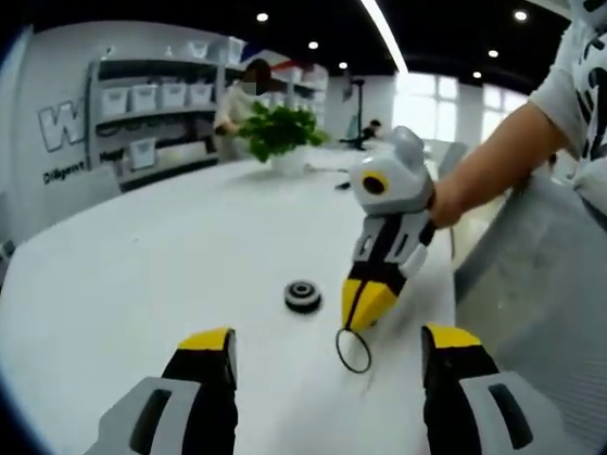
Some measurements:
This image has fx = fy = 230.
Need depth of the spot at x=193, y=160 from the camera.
around 2372 millimetres
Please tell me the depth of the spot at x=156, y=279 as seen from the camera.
around 304 millimetres
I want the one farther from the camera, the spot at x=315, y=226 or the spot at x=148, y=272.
the spot at x=315, y=226
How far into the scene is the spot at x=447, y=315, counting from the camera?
around 226 millimetres
